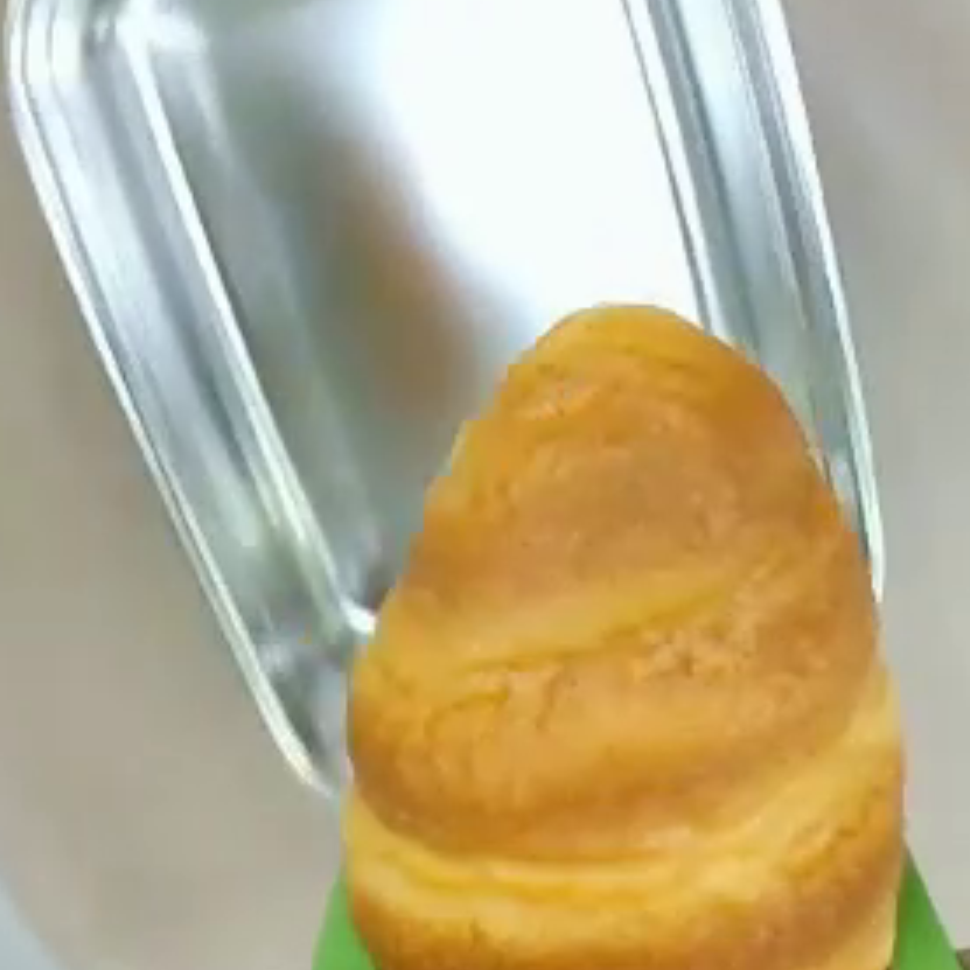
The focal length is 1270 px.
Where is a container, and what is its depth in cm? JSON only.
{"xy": [369, 120], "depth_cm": 25.1}
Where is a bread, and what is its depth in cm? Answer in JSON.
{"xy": [625, 740], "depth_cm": 9.7}
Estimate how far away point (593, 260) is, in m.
0.272
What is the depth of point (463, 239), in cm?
26.6
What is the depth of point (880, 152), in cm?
27.2
